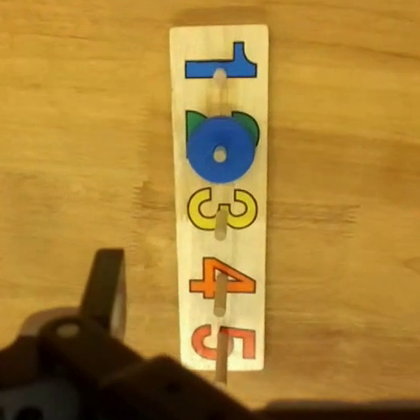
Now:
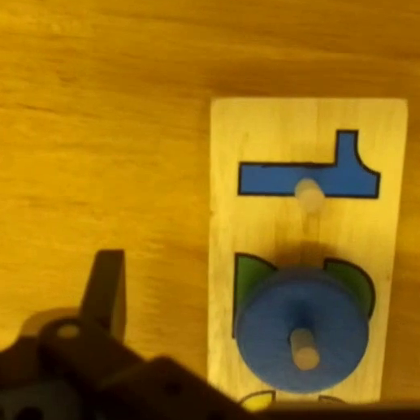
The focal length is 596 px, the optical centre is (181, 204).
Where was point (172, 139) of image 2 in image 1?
[150, 51]
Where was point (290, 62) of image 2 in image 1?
[210, 8]
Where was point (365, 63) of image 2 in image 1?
[249, 7]
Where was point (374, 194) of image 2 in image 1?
[254, 75]
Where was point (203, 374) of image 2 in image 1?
[173, 186]
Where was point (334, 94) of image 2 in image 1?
[233, 24]
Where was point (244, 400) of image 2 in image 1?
[194, 196]
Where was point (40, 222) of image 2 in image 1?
[80, 101]
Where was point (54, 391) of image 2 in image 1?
on the gripper
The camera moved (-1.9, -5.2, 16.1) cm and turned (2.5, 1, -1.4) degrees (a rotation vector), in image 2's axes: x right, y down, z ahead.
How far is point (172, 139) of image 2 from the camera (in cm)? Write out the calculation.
Match in image 1: (150, 51)
Lens distortion: small
With the camera's turn undone = (150, 51) rotated by (-2.5, -1, 1.4) degrees = (143, 77)
Parallax in y = 77 − 139 = -62 px
Pixels from centre = 77 − 204 = -127 px
Depth = (focal length × move down − pixels from centre × move ahead) / parallax = (596 × (-5.2) − (-127) × 16.1) / (-62) = (-3099.2 − (-2044.7)) / (-62) = -1054.5 / (-62) = 17.0 cm
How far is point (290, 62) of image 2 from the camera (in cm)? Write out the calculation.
Match in image 1: (210, 8)
Lens distortion: small
With the camera's turn undone = (210, 8) rotated by (-2.5, -1, 1.4) degrees = (204, 37)
Parallax in x = 204 − 290 = -86 px
Pixels from centre = 204 − 181 = 23 px
Depth = (focal length × move right − pixels from centre × move ahead) / parallax = (596 × (-1.9) − 23 × 16.1) / (-86) = (-1132.4 − 370.3) / (-86) = -1502.7 / (-86) = 17.5 cm
